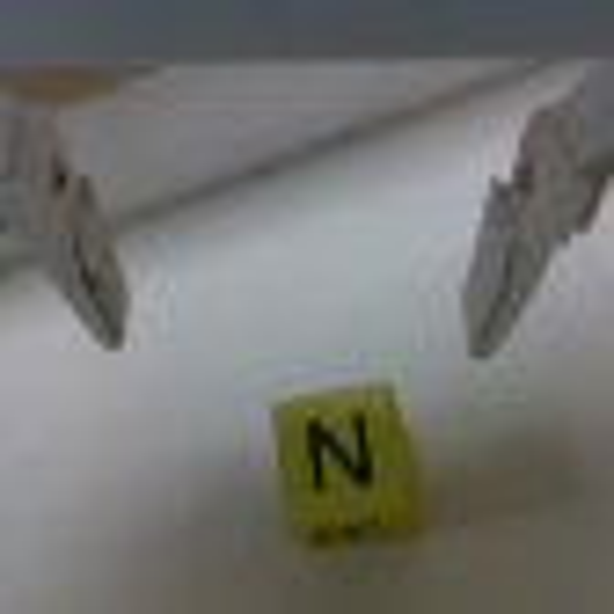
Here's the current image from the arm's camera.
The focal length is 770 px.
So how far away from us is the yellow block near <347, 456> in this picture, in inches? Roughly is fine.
8
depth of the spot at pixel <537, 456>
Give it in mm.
222
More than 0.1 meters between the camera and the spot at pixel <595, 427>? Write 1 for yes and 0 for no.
1
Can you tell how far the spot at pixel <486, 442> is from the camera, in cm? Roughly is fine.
23
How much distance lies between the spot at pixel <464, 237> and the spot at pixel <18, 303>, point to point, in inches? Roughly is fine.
6
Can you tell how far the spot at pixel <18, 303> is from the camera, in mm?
287
